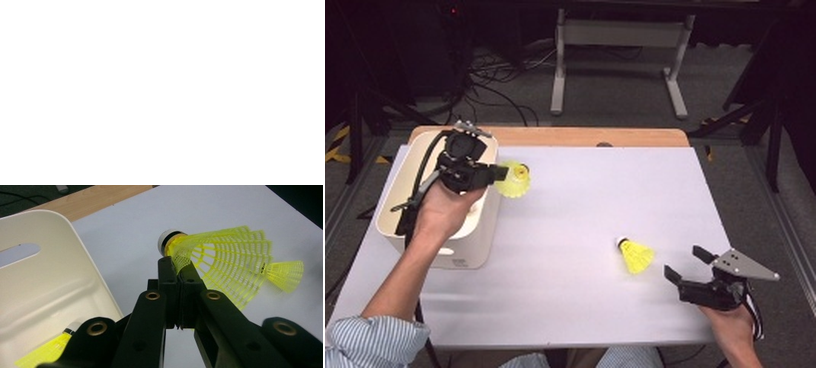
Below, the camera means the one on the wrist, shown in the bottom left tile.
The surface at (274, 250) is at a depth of 0.376 m.
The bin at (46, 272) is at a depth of 0.243 m.
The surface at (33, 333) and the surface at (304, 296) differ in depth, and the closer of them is the surface at (33, 333).
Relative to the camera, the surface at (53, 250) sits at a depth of 0.219 m.
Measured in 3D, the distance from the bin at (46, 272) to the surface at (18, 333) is 0.105 m.
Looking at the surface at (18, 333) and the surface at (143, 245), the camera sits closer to the surface at (18, 333).
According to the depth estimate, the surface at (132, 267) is 0.321 m from the camera.
